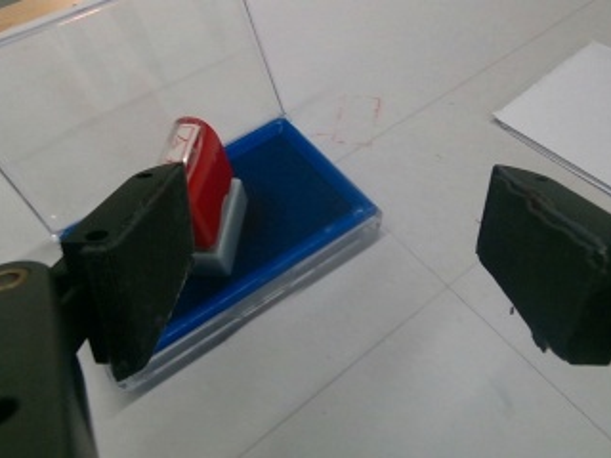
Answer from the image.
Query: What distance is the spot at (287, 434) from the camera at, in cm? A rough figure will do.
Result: 16 cm.
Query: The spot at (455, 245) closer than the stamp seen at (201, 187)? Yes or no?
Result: No.
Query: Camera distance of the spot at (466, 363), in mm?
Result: 169 mm.
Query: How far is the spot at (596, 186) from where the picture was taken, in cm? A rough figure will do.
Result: 21 cm.
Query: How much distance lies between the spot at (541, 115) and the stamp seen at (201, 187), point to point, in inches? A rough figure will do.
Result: 8 in.
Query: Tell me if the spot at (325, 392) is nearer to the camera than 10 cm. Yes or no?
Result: No.
